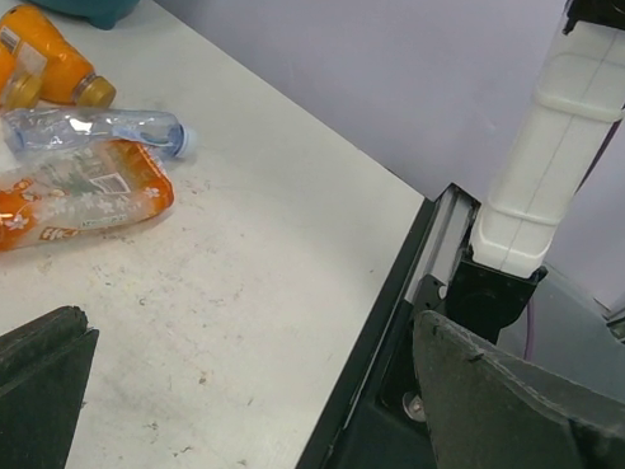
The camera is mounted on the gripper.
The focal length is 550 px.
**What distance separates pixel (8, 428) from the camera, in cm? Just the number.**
9.6

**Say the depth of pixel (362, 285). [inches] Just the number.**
23.2

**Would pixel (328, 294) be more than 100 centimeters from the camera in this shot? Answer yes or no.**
no

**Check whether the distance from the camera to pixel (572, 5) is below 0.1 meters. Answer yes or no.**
no

